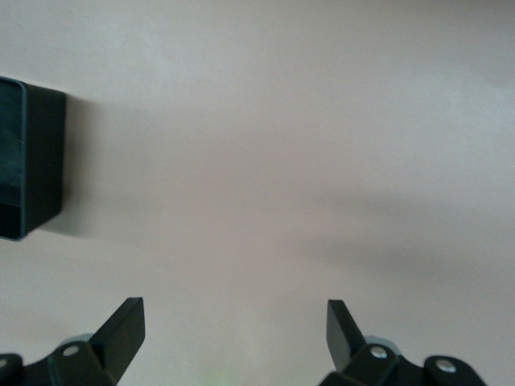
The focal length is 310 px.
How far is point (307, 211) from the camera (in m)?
0.539
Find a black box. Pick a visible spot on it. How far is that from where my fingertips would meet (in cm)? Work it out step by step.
Where the fingertips would meet: pixel (239, 307), depth ≈ 16.4 cm
Black box: pixel (33, 112), depth ≈ 45.5 cm
Ahead = object depth - fingertip depth = 45.5 - 16.4 = 29.1 cm
Right of the fingertips ≈ -32.3 cm
Down from the fingertips ≈ -18.1 cm
Total distance = √(ahead² + right² + down²) = √(29.1² + (-32.3)² + (-18.1)²) = 47.1 cm
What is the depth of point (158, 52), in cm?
49.2
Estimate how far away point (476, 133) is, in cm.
49.4
